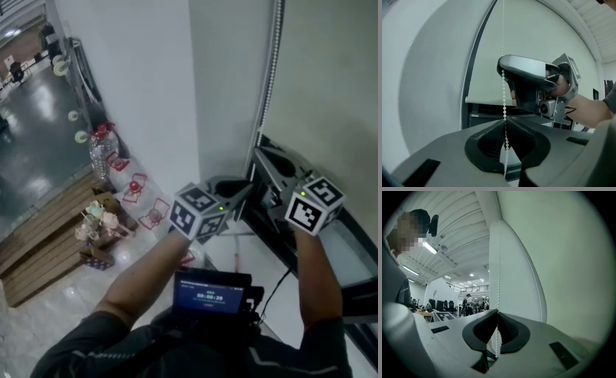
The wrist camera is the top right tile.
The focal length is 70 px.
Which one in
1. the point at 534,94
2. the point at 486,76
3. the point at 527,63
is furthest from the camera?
the point at 486,76

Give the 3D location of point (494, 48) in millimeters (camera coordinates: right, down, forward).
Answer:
(-20, -186, 250)

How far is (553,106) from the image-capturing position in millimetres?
97

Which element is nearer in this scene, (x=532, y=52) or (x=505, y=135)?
(x=505, y=135)

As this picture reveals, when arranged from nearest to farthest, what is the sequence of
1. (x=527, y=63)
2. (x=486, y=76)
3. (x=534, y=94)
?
1. (x=527, y=63)
2. (x=534, y=94)
3. (x=486, y=76)

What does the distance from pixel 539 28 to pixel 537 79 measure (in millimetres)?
485

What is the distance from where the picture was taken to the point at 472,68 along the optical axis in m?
0.238

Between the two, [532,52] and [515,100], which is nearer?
[515,100]

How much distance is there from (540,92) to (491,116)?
0.190m

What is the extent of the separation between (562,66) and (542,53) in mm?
280

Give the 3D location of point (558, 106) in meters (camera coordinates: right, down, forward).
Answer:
(0.103, 0.025, 0.094)

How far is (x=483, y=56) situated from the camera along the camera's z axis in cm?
24.5

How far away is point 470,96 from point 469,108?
0.043 metres

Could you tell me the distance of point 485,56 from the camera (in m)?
0.245

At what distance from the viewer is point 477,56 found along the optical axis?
9.49 inches

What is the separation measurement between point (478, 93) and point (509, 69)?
0.580ft

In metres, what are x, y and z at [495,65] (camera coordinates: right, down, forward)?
(-0.014, -0.107, 0.249)

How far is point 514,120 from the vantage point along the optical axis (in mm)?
94

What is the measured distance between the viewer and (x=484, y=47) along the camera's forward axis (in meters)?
0.245

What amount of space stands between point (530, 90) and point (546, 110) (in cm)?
4.9

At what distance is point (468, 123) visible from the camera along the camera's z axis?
0.789 feet

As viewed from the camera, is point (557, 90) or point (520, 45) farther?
point (520, 45)

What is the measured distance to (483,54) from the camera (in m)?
0.245
